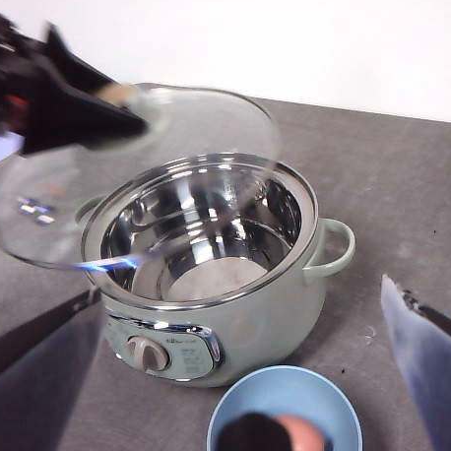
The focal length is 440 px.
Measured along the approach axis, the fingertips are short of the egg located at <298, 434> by one hundred seventy-three millimetres.
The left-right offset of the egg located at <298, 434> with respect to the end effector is forty-five millimetres to the right.
